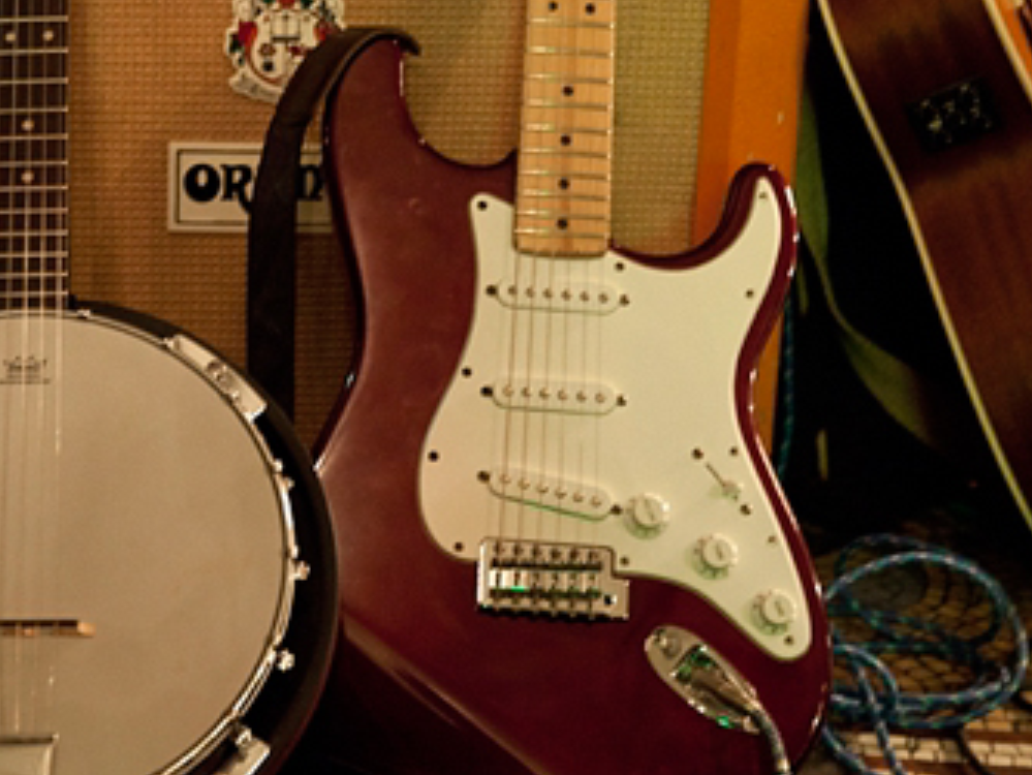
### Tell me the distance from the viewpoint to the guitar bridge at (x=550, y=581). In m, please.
roughly 1.228 metres

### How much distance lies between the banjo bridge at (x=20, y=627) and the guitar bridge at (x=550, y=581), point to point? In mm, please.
roughly 292 millimetres

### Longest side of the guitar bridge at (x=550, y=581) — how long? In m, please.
roughly 0.084 metres

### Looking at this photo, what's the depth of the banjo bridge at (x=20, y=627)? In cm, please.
roughly 114.9 centimetres

